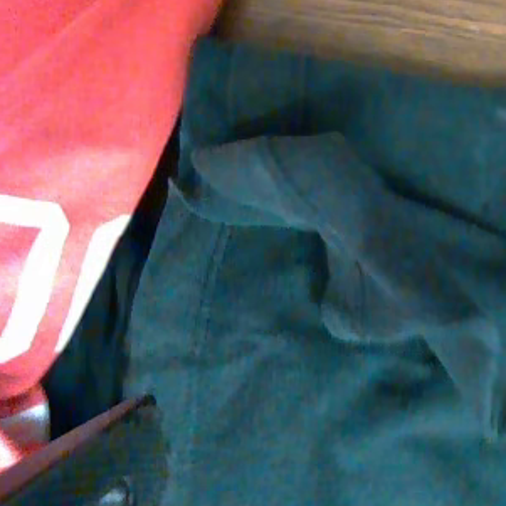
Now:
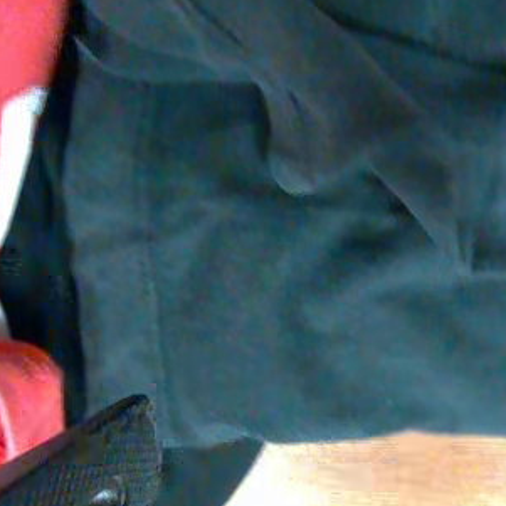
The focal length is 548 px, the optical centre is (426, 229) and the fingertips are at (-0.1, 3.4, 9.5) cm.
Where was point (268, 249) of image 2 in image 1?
[308, 387]
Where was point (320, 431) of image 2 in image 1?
out of view
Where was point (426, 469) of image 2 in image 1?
out of view
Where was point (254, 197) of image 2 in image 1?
[303, 337]
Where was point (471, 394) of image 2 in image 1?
out of view
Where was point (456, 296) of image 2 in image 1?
[476, 448]
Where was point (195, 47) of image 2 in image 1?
[274, 203]
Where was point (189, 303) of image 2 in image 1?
[226, 430]
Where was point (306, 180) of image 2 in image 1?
[356, 334]
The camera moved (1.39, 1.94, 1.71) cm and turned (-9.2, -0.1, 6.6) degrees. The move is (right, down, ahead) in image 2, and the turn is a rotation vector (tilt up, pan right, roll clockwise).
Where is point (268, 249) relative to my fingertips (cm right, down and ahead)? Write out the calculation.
In image 1: (308, 387)
Lens distortion: small
Without the rotation = (308, 387) rotated by (9.2, 0.1, -6.6) degrees = (326, 307)
Disparity in x = 326 - 268 = 58 px
Pixels from centre = 326 - 426 = -100 px
Depth = (focal length · move right - pixels from centre · move ahead) / disparity = (548 · 1.39 - (-100) · 1.71) / 58 = (761.72 - (-171)) / 58 = 932.72 / 58 = 16.1 cm
Right of the camera = (x - centre x) · depth / focal length = (268 - 426) · 16.1 / 548 = -4.6 cm
Down from the camera = (y - centre y) · depth / focal length = (249 - 229) · 16.1 / 548 = 0.6 cm
Offset = (right, down, depth) - fingertips = (-4.6, 0.6, 16.1) - (-0.1, 3.4, 9.5) = (-4.5, -2.8, 6.6) cm
Would the fingertips close on that exact spot? no
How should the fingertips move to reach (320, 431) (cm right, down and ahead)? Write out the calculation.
In image 1: out of view, so can't triangulate
Depth by eye ≈ 17.4 cm
Right of the camera = (x - centre x) · depth / focal length = (320 - 426) · 17.4 / 548 = -3.4 cm
Down from the camera = (y - centre y) · depth / focal length = (431 - 229) · 17.4 / 548 = 6.4 cm
Offset = (right, down, depth) - fingertips = (-3.4, 6.4, 17.4) - (-0.1, 3.4, 9.5) = (-3.3, 3.0, 7.9) cm
Would the fingertips close on that exact spot? no
